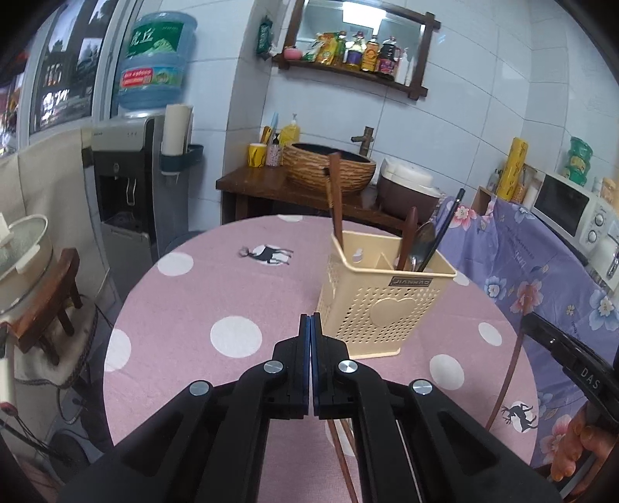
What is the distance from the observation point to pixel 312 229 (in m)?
0.590

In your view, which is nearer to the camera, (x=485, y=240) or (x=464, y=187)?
(x=485, y=240)

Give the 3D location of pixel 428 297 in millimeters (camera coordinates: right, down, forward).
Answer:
(135, 43, 244)

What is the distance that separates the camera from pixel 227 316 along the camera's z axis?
1.045 feet

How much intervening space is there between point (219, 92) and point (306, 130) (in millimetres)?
520

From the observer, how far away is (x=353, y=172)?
792mm

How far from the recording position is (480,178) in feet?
3.493

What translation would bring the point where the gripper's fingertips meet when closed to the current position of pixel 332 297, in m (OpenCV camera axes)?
(0.023, 0.004, 0.108)

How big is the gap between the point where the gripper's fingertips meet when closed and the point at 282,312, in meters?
0.227

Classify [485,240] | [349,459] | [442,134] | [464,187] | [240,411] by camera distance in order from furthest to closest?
[464,187], [442,134], [485,240], [349,459], [240,411]

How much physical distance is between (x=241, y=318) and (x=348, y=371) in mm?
272

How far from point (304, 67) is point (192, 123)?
624mm

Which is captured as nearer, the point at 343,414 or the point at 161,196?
the point at 343,414

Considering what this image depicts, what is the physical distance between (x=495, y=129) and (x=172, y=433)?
1.591m

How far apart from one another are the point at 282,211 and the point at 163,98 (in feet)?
2.253

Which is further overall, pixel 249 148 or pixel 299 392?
pixel 249 148

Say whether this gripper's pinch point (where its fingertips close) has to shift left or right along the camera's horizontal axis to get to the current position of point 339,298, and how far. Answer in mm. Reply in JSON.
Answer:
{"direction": "right", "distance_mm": 28}

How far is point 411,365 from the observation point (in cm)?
30.0

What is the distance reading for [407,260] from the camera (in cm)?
27.6

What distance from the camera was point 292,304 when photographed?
0.367 m

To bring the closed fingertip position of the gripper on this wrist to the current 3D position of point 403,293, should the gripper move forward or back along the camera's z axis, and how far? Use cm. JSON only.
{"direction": "forward", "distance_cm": 10.0}

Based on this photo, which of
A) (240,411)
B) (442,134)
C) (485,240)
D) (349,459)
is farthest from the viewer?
(442,134)

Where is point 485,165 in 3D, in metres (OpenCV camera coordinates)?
(1.016, -0.549, 1.017)

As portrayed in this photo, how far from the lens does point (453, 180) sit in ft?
3.642

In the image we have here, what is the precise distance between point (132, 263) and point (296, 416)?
3.299ft

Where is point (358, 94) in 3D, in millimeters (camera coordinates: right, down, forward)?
(241, -812, 949)

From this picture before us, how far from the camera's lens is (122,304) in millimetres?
934
